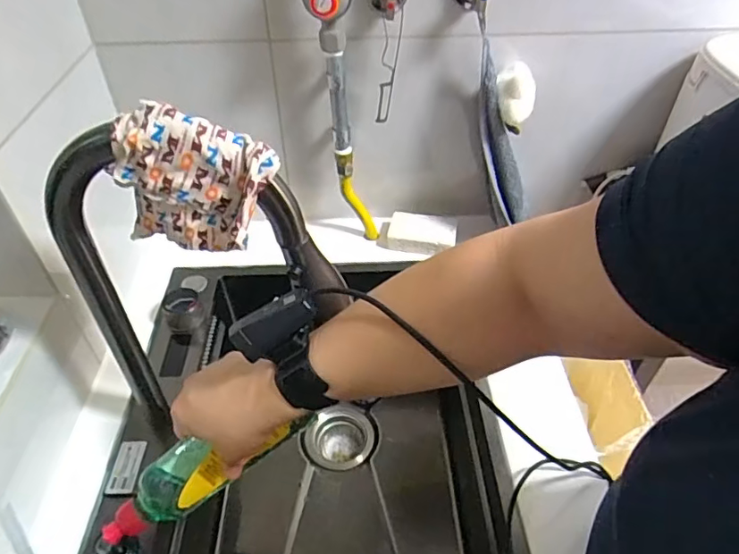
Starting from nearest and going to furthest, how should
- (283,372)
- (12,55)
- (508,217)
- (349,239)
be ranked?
(283,372)
(12,55)
(508,217)
(349,239)

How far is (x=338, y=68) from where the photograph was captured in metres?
0.69

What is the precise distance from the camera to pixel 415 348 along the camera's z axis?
39.7cm

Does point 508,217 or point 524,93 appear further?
point 508,217

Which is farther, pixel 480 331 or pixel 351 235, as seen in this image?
pixel 351 235

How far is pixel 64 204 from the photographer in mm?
412

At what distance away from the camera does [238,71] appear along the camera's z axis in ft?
2.43

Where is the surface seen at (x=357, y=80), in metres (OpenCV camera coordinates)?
(-0.017, -0.284, 0.763)

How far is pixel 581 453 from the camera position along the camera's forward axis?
0.67m

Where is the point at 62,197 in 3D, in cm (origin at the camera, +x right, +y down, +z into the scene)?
(-23.7, -6.1, 40.7)

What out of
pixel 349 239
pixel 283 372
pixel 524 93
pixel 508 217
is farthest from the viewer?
pixel 349 239

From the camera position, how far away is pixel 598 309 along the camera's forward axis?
0.32 metres

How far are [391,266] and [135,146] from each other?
50.5 cm

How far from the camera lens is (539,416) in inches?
26.89

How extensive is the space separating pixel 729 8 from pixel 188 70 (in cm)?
73.8

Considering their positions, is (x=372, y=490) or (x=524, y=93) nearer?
(x=524, y=93)

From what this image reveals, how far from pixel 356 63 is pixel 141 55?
29.4 centimetres

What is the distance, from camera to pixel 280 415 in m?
0.44

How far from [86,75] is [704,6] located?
2.696ft

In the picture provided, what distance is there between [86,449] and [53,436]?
3.7 cm

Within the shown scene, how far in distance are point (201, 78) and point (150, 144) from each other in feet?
1.42

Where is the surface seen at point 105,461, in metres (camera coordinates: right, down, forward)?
(-0.302, 0.211, 0.603)

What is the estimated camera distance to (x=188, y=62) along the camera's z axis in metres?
0.73
